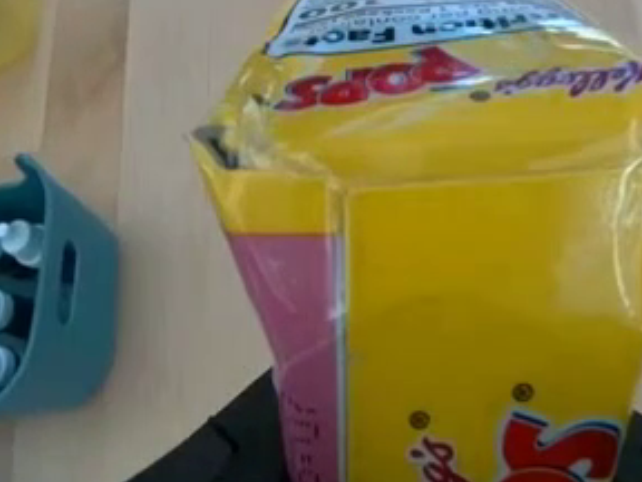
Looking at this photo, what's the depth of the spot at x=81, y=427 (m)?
Roughly 0.309 meters
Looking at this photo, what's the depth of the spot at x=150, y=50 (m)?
Roughly 0.363 meters
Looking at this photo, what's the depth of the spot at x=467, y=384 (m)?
Roughly 0.057 meters
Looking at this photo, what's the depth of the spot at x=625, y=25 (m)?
Roughly 0.279 meters
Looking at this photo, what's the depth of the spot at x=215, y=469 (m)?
Roughly 0.065 meters
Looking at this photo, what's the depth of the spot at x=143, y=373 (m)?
Roughly 0.307 meters
